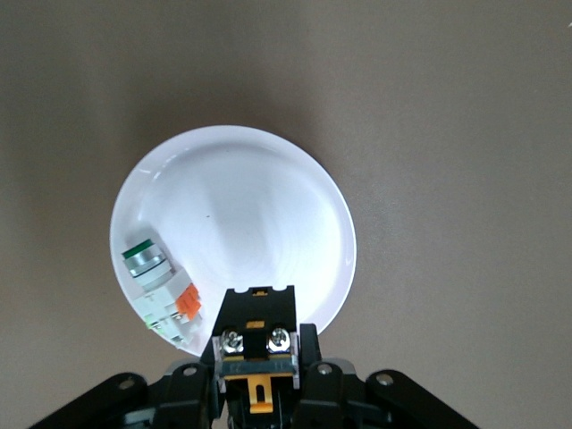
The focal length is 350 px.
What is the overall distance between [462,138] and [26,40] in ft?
1.065

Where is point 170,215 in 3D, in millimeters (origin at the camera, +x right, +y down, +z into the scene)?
(-92, 0, 269)

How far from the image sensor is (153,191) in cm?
26.2

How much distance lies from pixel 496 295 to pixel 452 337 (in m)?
0.048

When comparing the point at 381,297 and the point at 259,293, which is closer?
the point at 259,293

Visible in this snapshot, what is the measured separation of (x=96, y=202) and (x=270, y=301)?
0.204m

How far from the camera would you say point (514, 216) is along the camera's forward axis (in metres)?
0.258

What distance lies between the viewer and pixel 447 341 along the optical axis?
282 millimetres

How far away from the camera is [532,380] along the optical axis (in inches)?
11.23

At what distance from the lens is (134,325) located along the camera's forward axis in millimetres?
294

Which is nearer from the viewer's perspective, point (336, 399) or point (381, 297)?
point (336, 399)

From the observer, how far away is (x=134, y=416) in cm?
10.3

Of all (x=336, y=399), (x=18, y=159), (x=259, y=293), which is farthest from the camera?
(x=18, y=159)

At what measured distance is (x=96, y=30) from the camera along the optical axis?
24.6 cm

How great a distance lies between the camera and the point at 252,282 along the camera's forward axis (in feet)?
0.909

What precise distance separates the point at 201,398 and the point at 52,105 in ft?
0.850

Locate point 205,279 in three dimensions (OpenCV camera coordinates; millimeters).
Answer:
(-67, 51, 278)
